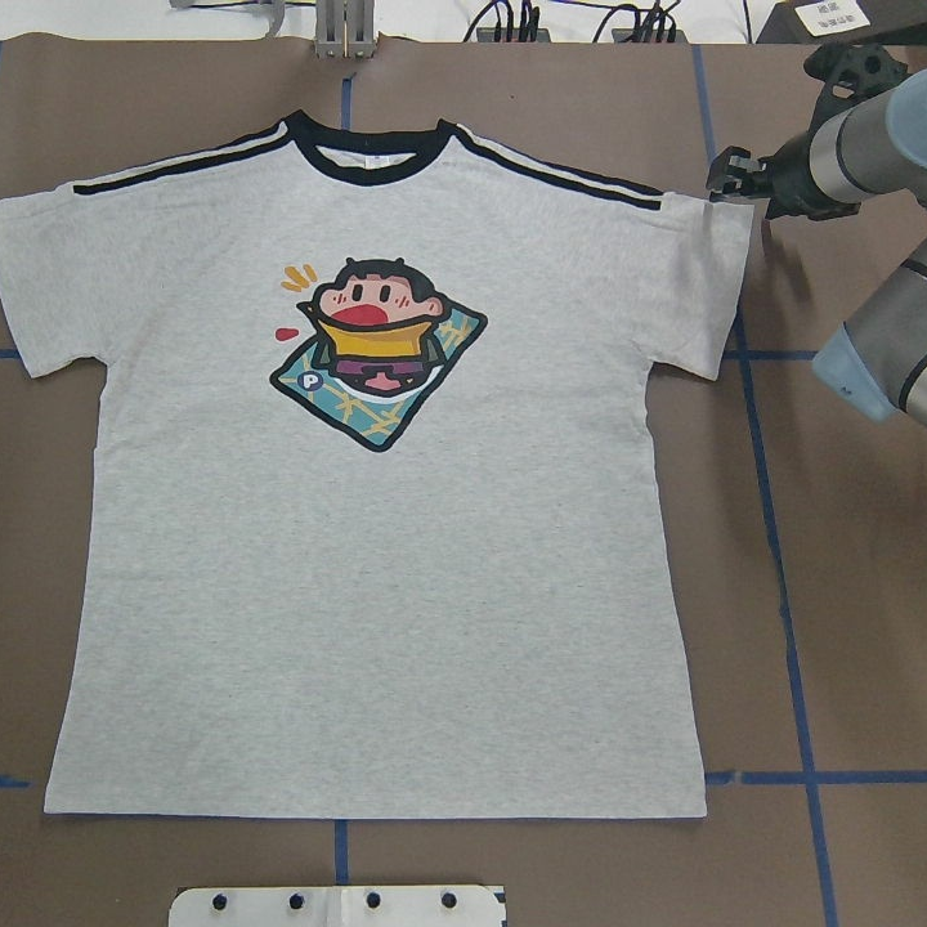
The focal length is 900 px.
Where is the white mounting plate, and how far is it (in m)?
(264, 905), 0.708 m
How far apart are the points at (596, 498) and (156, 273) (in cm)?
49.7
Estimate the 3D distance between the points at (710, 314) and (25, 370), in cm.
68.8
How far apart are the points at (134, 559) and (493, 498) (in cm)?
33.7
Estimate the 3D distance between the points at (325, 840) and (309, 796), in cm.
3.7
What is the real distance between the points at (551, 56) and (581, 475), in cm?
51.3
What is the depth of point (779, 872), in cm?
73.6
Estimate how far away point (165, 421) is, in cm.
86.6
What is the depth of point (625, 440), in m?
0.866
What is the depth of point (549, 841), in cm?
74.1
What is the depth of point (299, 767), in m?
0.757
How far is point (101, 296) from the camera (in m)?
0.909
